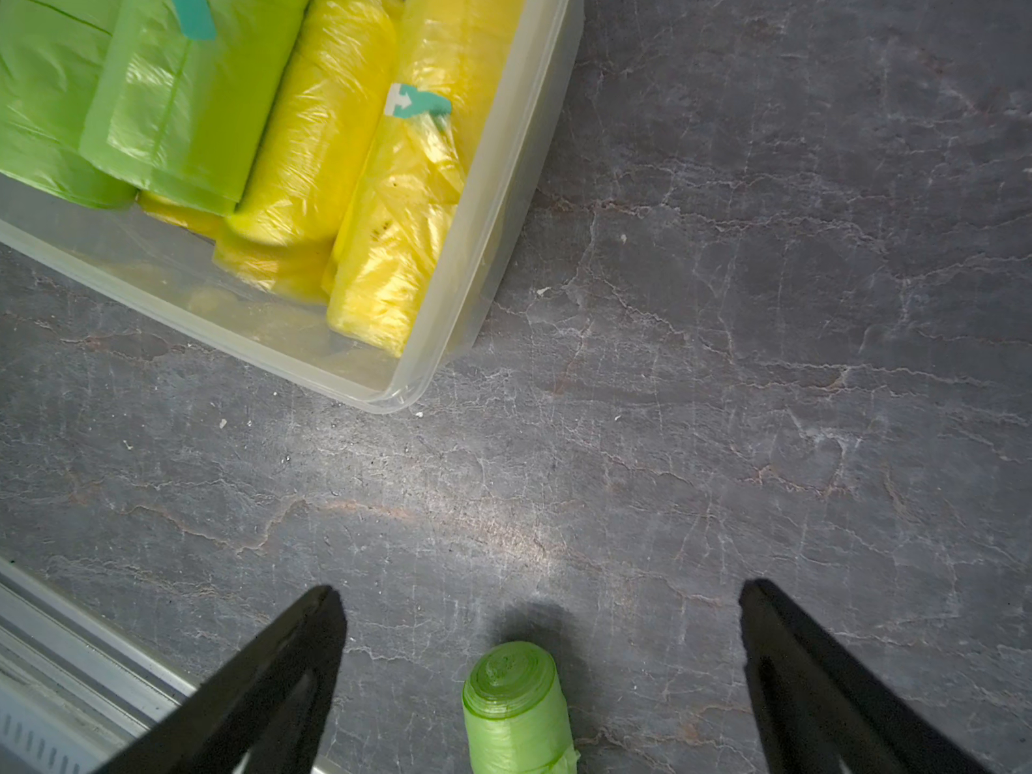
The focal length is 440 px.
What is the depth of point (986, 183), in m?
0.194
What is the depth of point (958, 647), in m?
0.210
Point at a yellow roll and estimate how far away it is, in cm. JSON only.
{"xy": [457, 36], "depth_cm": 14.1}
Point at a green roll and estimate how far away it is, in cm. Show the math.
Location: (517, 726)
Endpoints: (464, 719), (566, 704)
Apparent size = √((566 - 464)² + (719 - 704)²) = 103 px
Physical size ≈ 4.9 cm
Depth = focal length · physical size / apparent size = 440 · 4.9 / 103 = 20.9 cm
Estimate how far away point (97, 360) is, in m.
0.287
